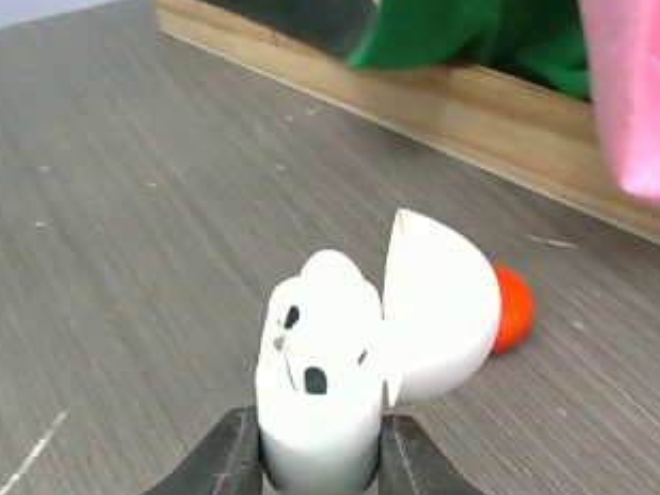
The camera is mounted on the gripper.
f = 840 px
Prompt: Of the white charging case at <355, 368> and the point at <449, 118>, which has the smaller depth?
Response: white charging case at <355, 368>

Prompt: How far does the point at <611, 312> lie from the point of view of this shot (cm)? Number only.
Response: 37.8

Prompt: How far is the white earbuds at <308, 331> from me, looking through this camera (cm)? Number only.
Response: 13.3

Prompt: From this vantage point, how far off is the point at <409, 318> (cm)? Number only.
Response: 13.0

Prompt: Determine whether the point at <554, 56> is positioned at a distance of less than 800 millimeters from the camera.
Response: Yep.

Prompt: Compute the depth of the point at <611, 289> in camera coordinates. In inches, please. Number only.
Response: 15.4

